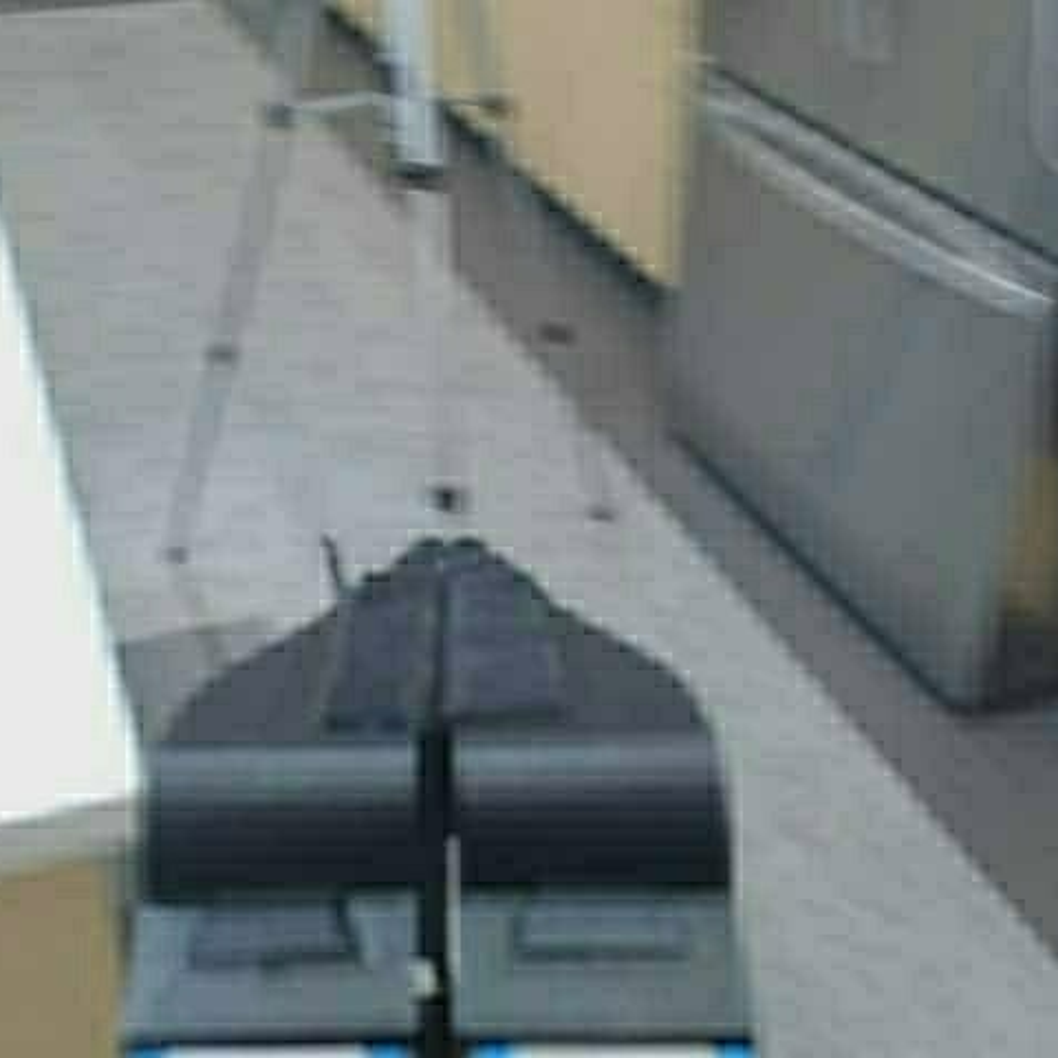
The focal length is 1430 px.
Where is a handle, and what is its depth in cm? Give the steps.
Position in the image: (951, 254)
Edges: (857, 240), (892, 178)
Size in the image = sqrt((892 - 857)^2 + (240 - 178)^2) = 71 px
True size ≈ 8.9 cm
Distance from the camera = focal length * true size / size in the image = 1430 * 8.9 / 71 = 179.3 cm
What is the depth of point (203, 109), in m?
3.942
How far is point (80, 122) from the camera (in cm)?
383.9
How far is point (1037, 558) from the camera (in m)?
1.798
